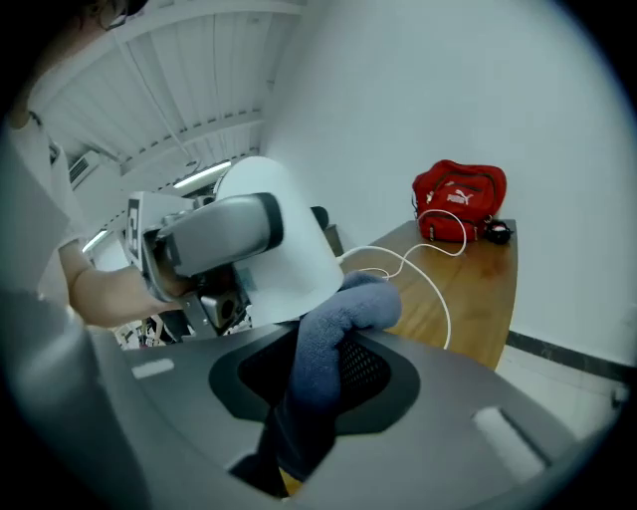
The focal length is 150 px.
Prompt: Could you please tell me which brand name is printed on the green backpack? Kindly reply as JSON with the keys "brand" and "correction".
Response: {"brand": "Puma", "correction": "The backpack is red, not green."}

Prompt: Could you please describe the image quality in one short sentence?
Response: The picture is evenly lit but slightly soft, with fisheye distortion and dark corners.

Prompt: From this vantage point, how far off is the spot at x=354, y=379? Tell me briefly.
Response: Looks like 7.1 cm.

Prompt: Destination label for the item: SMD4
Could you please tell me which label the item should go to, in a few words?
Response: Label SMD4

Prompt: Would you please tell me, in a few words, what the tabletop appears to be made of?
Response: Brown wood

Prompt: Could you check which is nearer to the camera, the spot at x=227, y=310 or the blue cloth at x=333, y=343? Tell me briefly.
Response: The blue cloth at x=333, y=343 is closer to the camera.

